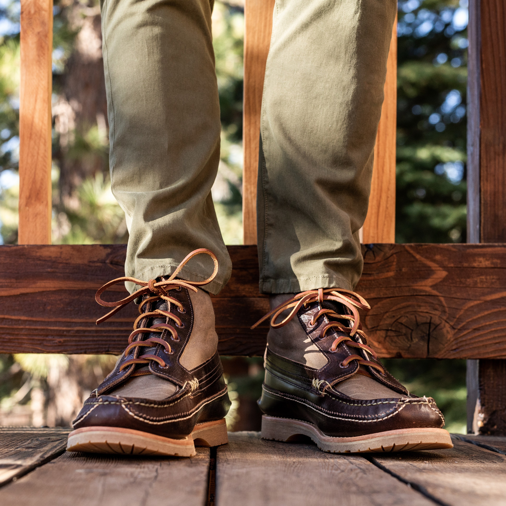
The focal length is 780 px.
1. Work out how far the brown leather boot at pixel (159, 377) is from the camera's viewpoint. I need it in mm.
about 887 mm
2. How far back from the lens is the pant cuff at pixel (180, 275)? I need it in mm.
about 964 mm
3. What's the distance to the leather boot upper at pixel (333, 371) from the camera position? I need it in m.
about 0.940 m
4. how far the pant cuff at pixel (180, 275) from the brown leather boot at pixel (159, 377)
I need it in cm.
about 13.8 cm
